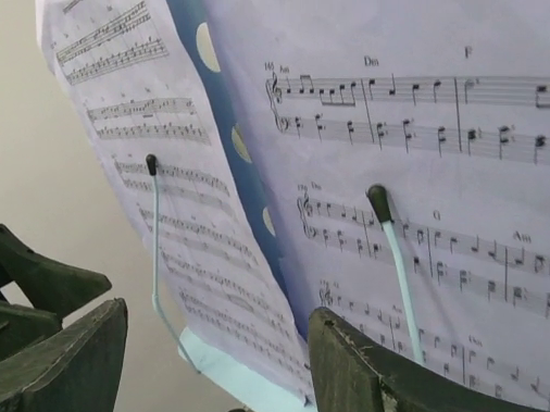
In the image, the sideways direction away from the thin holder rod located at (376, 194) for the gripper is left.
Relative to the sheet-music page located at (491, 103), the gripper is on the left.
The answer for where the thin holder rod located at (376, 194) is vertically in the image relative to the sheet-music page located at (491, 103) is down.
